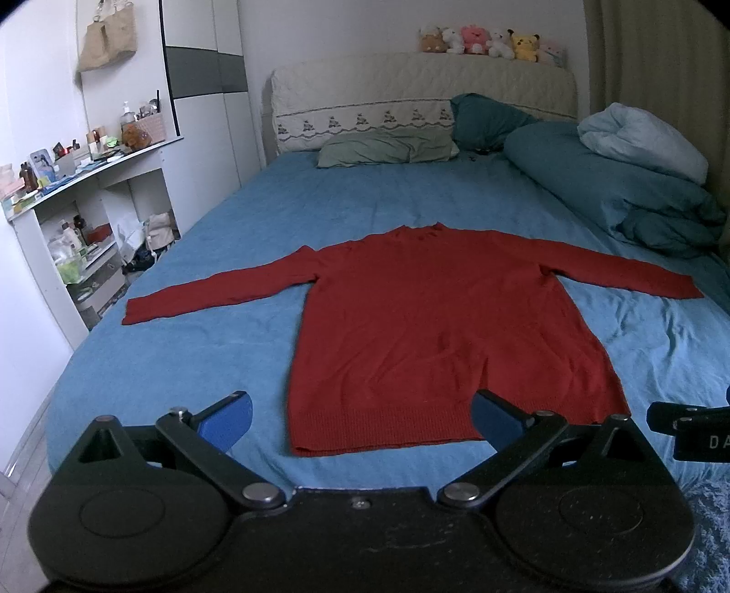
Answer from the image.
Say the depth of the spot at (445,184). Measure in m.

1.066 m

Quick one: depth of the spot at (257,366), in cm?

37.7 cm

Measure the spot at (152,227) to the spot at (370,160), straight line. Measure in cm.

99.9 cm

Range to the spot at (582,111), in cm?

145.2 cm

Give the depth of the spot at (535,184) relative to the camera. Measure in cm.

106.7 cm

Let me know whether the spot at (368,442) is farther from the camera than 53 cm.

Nope

